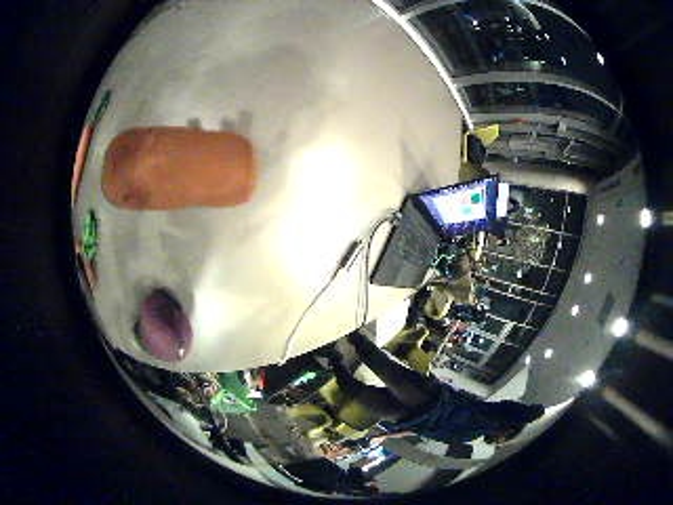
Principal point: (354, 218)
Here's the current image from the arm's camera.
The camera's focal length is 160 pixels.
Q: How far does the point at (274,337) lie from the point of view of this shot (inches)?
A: 8.8 in.
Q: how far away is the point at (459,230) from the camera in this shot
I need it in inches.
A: 21.9 in.
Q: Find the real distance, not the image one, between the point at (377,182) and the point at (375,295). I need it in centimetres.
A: 31.4 cm.
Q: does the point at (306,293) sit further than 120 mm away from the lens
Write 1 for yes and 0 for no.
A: 1
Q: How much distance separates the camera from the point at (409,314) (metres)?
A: 2.170 m.
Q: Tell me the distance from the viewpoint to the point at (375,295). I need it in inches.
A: 16.2 in.
